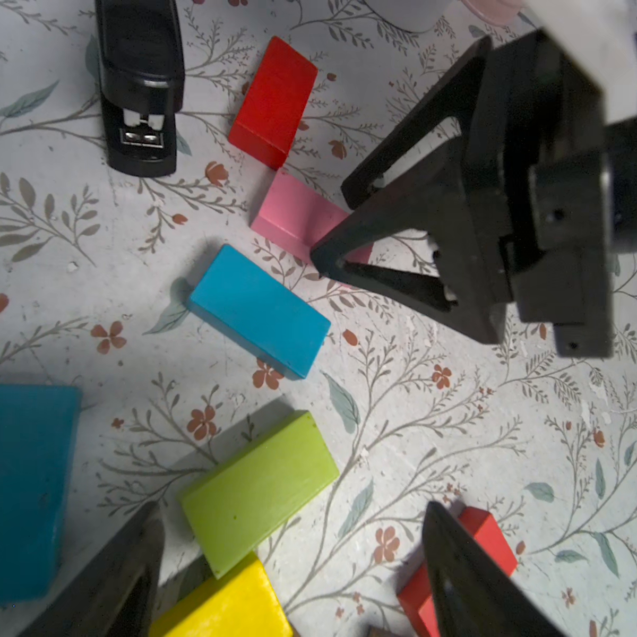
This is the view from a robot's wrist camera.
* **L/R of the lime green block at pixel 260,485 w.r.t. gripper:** left
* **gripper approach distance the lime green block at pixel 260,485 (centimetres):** 3.5
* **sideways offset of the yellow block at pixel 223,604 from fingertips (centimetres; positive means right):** -2.4
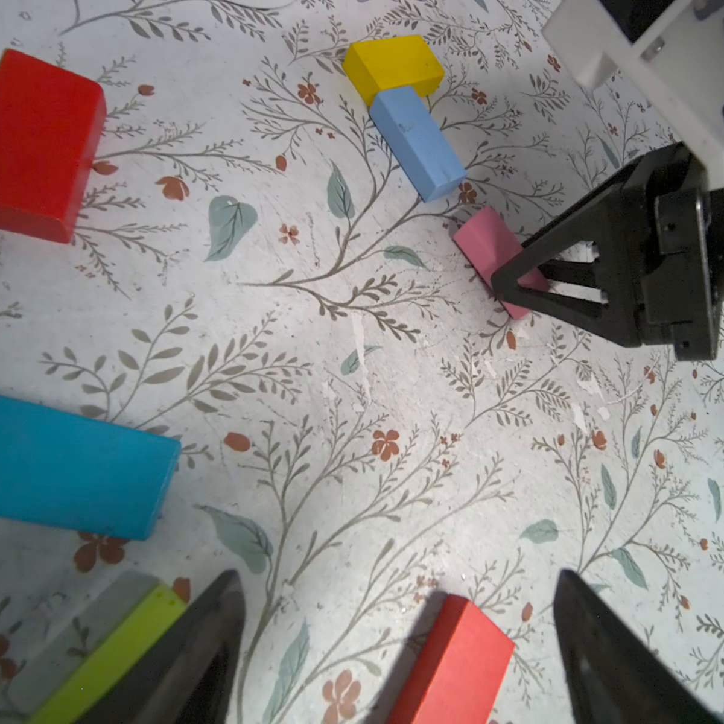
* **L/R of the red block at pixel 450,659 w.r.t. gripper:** right
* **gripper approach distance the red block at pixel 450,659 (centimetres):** 2.7
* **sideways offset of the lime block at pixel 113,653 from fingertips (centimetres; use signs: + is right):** -7.8
